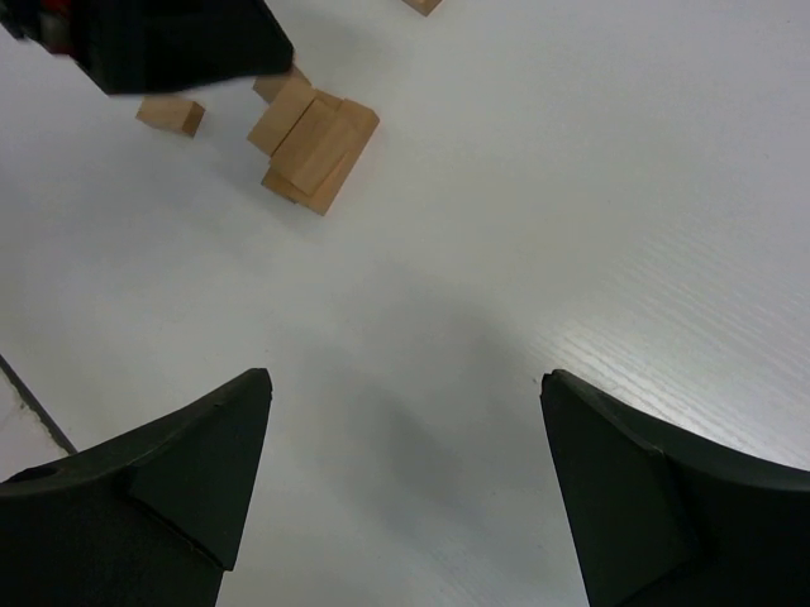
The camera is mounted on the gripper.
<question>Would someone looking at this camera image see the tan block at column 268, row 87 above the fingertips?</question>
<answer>Yes</answer>
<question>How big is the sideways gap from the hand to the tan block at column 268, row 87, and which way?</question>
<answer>Left 92 millimetres</answer>
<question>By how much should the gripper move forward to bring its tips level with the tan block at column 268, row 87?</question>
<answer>About 247 millimetres</answer>
